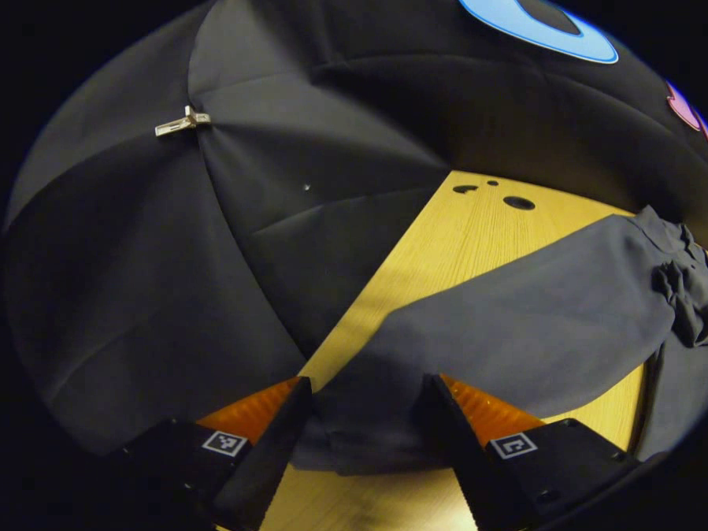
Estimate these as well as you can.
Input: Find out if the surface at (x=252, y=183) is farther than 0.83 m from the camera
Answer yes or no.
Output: no
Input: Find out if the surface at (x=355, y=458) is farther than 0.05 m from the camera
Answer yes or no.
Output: yes
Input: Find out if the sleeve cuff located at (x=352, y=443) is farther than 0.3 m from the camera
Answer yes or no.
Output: no
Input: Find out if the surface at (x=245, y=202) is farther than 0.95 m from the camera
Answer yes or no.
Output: no
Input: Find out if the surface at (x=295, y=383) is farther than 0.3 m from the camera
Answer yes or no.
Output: no
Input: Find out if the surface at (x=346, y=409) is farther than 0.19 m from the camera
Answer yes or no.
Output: no
